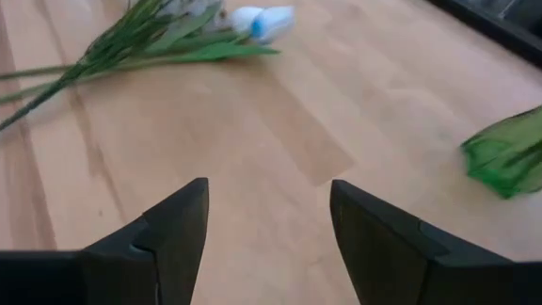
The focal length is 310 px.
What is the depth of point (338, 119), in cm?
29.7
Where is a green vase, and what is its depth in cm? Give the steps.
Location: (502, 151)
Endpoints: (500, 121), (519, 192)
Size in the image = √((519 − 500)² + (192 − 121)²) = 73 px
True size ≈ 5.9 cm
Distance = focal length × true size / size in the image = 310 × 5.9 / 73 = 25.1 cm
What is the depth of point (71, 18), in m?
0.364
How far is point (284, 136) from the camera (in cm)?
28.0
